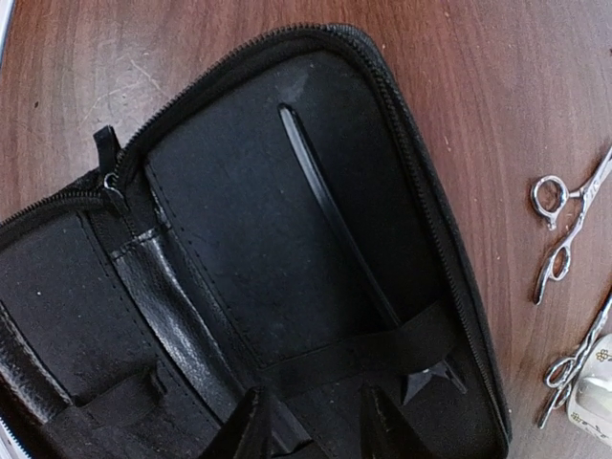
depth at point [243, 140] (mm): 114
point [502, 436] depth value (mm): 116
depth of point [65, 88] (mm): 102
point [324, 419] depth (from camera) (mm): 125
